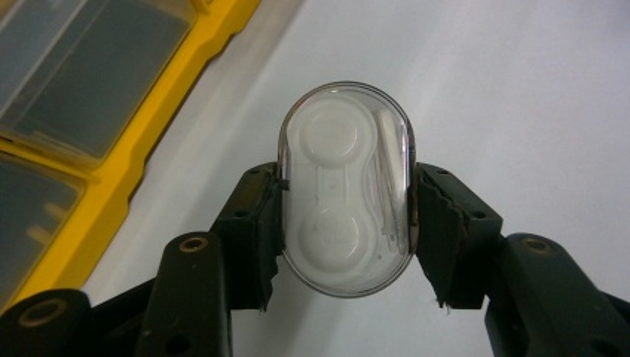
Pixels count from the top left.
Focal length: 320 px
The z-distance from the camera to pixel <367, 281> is 9.2cm.
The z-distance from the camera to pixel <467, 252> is 7.4cm.
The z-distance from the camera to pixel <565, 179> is 18.3cm.
